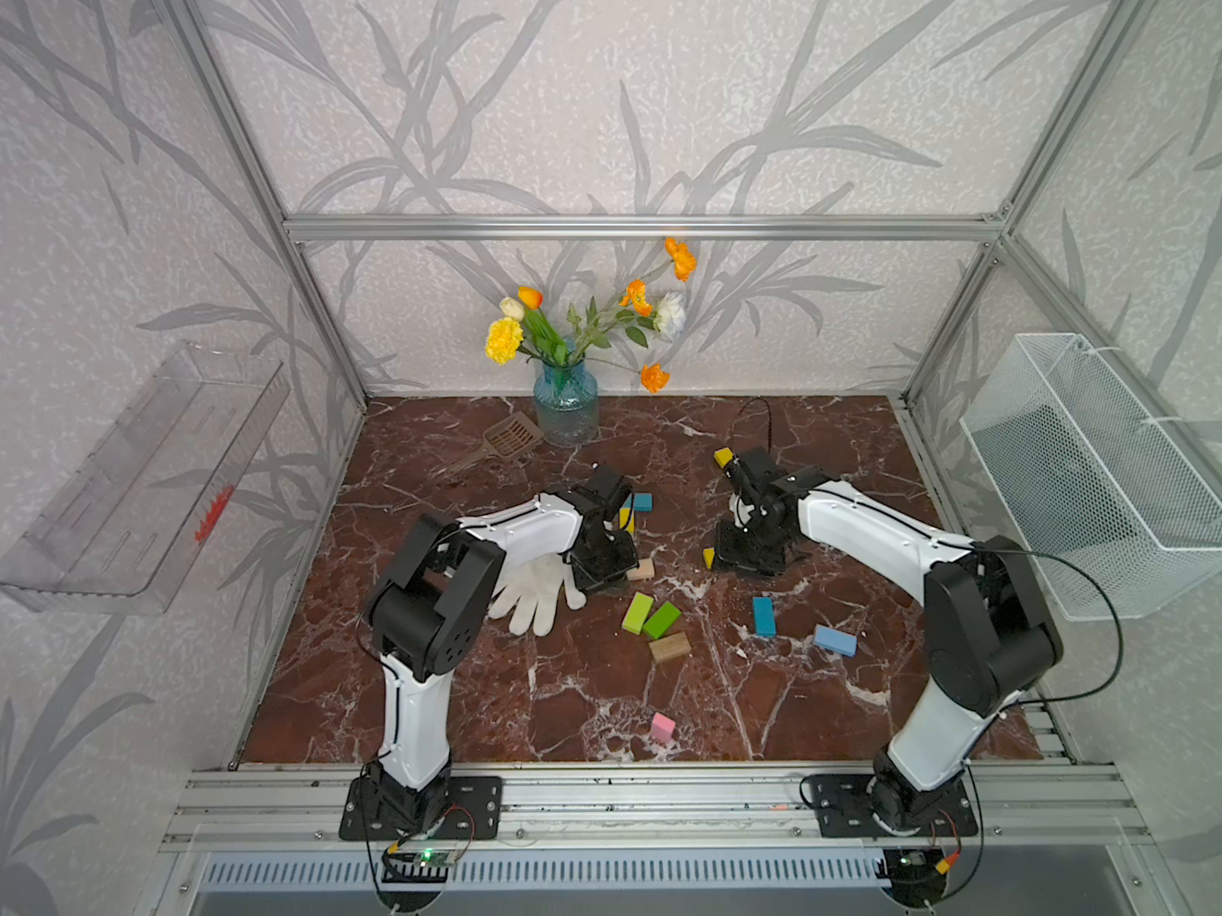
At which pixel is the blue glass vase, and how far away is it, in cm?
(568, 419), 106.5 cm
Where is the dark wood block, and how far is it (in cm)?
(675, 645), 88.2 cm
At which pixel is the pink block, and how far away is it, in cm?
(662, 726), 76.8 cm
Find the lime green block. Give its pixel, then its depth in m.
(640, 605), 0.925 m
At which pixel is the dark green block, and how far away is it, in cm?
(660, 623), 90.7 cm
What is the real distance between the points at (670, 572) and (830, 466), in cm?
39.5
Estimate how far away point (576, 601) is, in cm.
93.4
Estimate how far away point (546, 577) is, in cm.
96.4
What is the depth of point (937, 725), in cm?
57.4
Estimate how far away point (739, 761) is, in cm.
79.6
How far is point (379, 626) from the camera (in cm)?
53.3
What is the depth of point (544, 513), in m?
0.662
